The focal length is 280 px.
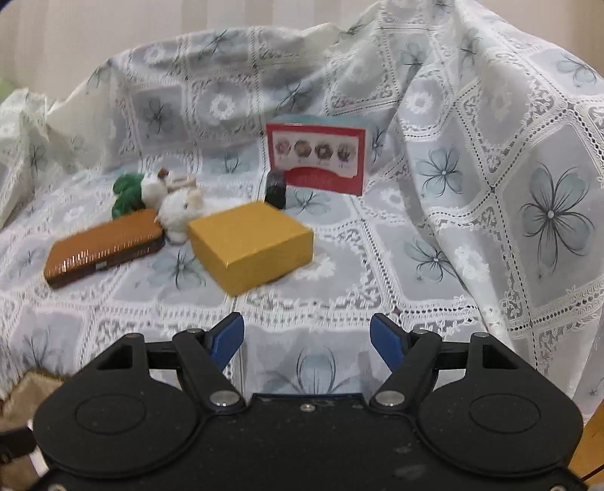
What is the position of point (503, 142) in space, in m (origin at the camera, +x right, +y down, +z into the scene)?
(0.177, -0.099, 0.201)

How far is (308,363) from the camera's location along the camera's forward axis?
0.173 metres

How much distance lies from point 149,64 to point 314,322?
50.6 centimetres

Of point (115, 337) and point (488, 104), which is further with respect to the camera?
point (488, 104)

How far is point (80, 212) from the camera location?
1.086 ft

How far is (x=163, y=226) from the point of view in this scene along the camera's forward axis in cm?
26.7

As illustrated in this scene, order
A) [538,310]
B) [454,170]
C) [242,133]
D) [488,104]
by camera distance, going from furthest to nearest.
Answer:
1. [242,133]
2. [454,170]
3. [488,104]
4. [538,310]

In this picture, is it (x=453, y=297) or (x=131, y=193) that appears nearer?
(x=453, y=297)

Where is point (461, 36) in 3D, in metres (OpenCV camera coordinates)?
(0.218, -0.306, 0.273)

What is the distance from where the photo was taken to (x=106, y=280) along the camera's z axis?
0.219 meters

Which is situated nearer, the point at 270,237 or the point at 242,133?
the point at 270,237

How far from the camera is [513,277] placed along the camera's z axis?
202 millimetres

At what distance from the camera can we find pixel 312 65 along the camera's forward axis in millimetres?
404

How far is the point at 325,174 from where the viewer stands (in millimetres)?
373

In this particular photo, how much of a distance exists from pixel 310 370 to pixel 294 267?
9.7 centimetres

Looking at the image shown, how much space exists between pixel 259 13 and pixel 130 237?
17.79 inches

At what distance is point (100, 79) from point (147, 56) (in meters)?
0.101

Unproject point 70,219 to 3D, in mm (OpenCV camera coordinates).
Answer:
(-363, -46, 313)

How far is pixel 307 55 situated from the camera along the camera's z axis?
0.390 meters

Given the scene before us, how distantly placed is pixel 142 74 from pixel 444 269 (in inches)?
21.51

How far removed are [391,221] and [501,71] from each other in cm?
21.1

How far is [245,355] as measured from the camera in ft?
0.563

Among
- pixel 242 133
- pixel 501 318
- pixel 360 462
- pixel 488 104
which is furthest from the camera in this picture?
pixel 242 133
